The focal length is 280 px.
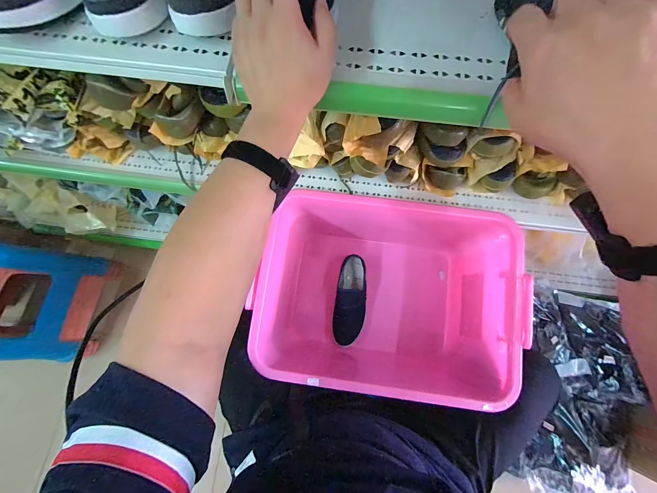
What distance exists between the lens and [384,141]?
0.497 m

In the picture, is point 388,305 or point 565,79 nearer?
point 565,79

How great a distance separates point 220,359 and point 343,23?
0.395 m

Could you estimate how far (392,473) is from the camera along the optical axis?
1.107 ft

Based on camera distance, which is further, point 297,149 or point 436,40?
point 297,149

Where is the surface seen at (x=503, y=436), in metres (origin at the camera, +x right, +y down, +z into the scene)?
(0.321, 0.349, 0.514)

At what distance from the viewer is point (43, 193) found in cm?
94.5

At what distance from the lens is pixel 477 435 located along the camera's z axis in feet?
1.643

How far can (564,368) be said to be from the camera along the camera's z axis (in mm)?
892

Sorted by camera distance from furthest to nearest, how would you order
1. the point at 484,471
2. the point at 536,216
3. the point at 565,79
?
1. the point at 536,216
2. the point at 484,471
3. the point at 565,79

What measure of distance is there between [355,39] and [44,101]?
1.926ft

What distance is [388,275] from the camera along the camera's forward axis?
874mm

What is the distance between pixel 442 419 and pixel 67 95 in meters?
0.911

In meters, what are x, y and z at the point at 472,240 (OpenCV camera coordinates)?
(0.376, -0.014, 0.733)

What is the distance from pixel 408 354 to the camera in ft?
2.734

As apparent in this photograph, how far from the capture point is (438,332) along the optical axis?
0.847 meters

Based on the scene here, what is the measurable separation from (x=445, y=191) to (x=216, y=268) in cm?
53.9

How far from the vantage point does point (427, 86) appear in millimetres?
322

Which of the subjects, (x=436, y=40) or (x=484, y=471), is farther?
(x=484, y=471)

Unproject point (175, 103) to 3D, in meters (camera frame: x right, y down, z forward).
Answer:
(-0.281, -0.263, 0.517)

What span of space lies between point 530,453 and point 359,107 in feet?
3.222

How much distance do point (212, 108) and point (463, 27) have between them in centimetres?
38.8

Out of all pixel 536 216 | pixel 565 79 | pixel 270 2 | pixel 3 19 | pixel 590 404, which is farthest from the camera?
pixel 590 404
